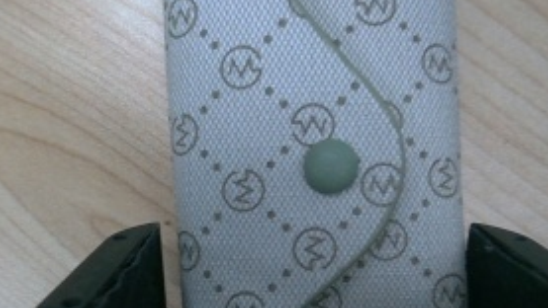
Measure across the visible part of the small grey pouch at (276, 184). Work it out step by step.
Real size ≈ 6.0 cm
Endpoints: (176, 188), (458, 177)
Size in the image = √((458 − 176)² + (188 − 177)²) = 282 px
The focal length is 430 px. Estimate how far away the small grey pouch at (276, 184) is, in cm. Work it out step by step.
Distance from the camera = focal length × real size ÷ size in the image = 430 × 6.0 ÷ 282 = 9.1 cm
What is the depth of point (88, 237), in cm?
11.2
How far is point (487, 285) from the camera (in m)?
0.08
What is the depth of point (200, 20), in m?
0.09
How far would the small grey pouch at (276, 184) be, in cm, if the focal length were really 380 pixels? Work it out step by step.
Distance from the camera = focal length × real size ÷ size in the image = 380 × 6.0 ÷ 282 = 8.1 cm
